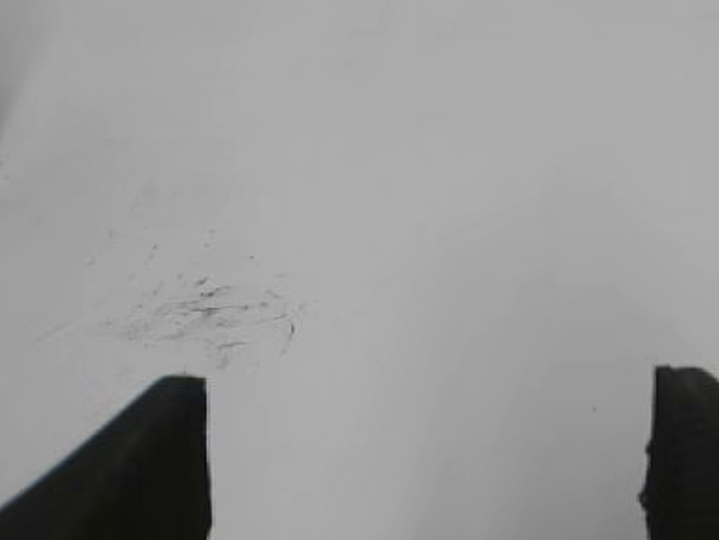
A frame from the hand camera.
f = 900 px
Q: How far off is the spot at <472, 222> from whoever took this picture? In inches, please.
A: Approximately 16.8 in
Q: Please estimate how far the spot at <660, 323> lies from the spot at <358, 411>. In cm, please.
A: Approximately 13.7 cm
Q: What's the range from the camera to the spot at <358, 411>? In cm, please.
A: Approximately 37.8 cm
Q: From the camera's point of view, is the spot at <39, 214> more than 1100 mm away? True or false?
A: False
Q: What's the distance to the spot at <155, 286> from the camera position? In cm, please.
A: Approximately 42.2 cm
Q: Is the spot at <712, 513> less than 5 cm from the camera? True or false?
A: False
